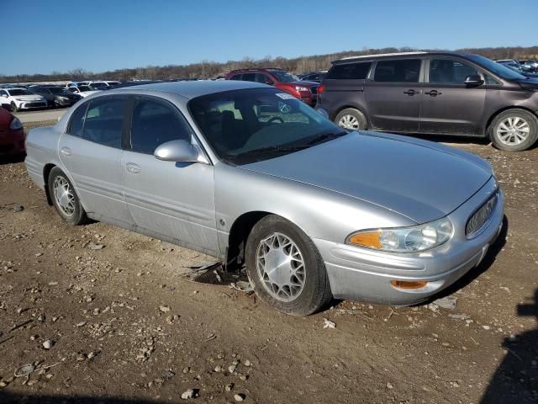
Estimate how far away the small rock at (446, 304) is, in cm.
314.5
